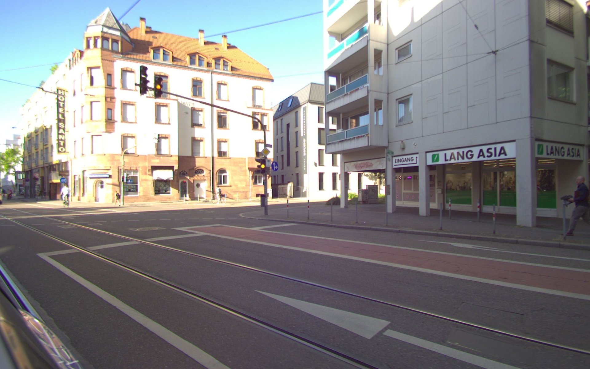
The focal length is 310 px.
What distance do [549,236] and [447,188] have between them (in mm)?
10123

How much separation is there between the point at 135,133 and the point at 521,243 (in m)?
35.6

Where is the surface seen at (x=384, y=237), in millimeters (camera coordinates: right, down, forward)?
(3047, 1697, 9890)

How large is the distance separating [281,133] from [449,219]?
132 ft

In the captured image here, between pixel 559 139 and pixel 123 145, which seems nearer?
pixel 559 139

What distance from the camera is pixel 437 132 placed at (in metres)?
14.6

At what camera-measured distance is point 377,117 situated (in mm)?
18551

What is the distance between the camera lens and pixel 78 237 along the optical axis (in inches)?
385

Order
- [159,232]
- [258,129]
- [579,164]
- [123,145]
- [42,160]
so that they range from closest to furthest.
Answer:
1. [159,232]
2. [579,164]
3. [123,145]
4. [258,129]
5. [42,160]

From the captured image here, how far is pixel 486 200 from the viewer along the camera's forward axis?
16.9m

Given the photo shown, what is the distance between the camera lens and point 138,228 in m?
12.1

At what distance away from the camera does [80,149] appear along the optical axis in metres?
35.2

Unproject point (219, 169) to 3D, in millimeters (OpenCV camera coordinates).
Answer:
(-8799, -1698, 38191)

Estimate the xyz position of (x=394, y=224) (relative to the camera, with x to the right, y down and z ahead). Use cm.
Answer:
(429, 165, 1262)

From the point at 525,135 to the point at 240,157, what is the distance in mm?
31918

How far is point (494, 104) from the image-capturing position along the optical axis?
40.2 ft

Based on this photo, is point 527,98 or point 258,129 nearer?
point 527,98

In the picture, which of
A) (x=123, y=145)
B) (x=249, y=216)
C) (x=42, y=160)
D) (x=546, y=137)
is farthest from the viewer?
(x=42, y=160)

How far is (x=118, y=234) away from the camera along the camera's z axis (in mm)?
10262

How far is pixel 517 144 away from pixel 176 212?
19364 millimetres

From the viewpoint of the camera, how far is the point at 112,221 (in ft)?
48.9

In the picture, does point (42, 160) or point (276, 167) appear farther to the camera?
point (42, 160)

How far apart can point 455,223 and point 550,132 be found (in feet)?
15.6
